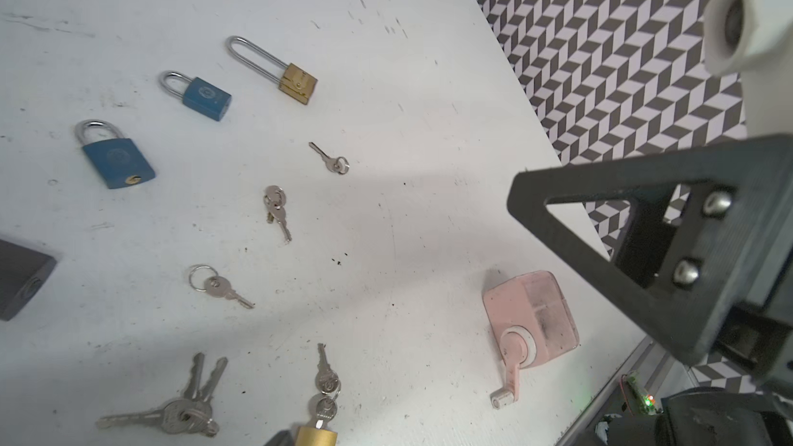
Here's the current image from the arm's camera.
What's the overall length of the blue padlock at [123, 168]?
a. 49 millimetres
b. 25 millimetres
a
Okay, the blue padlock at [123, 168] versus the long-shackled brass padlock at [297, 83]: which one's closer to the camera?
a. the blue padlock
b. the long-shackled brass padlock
a
